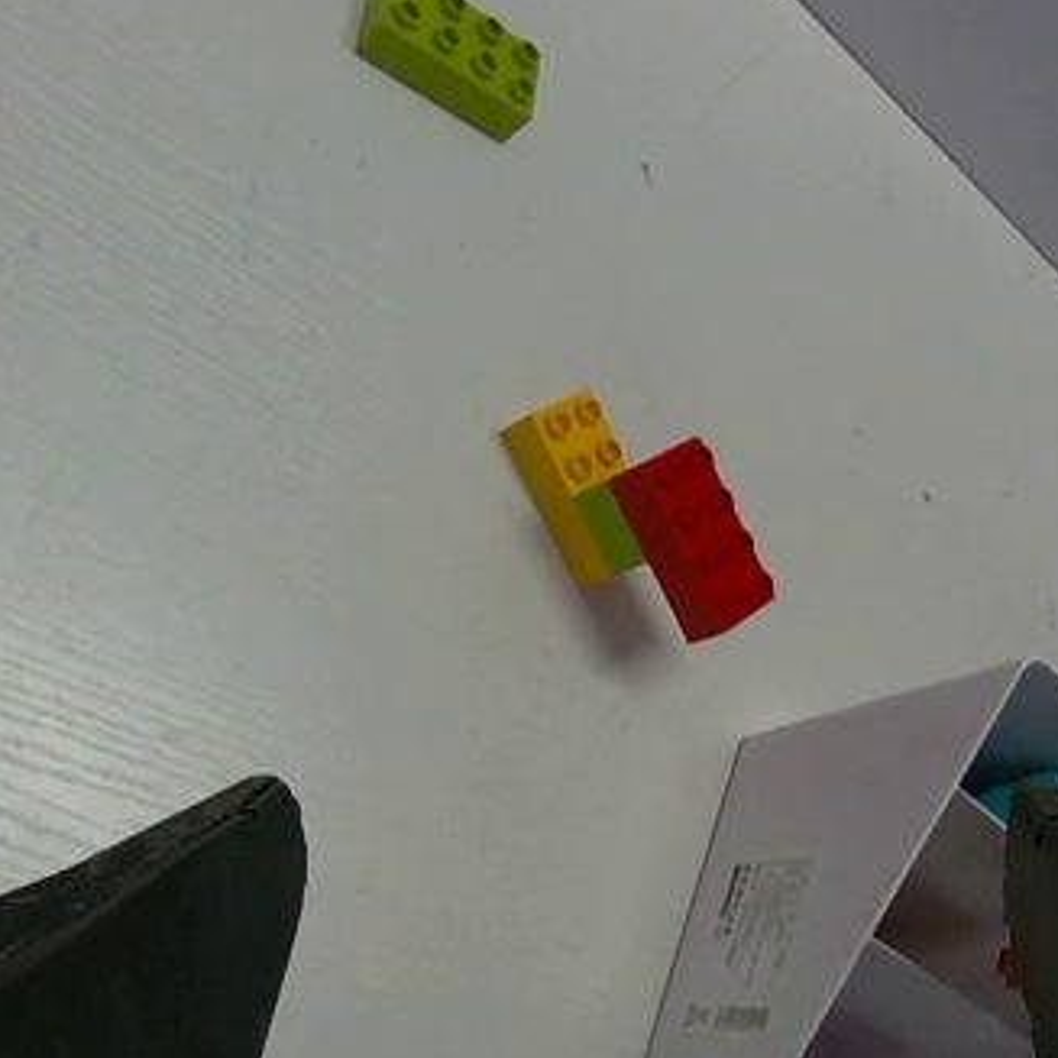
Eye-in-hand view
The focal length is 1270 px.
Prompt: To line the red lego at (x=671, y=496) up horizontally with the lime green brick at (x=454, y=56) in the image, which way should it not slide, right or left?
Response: right

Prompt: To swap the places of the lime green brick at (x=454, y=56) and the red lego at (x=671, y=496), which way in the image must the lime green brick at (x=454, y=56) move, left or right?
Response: right

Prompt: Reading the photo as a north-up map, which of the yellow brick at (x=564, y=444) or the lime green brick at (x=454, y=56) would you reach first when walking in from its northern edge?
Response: the lime green brick

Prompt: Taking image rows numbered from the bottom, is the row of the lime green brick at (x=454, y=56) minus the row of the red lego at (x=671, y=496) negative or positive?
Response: positive

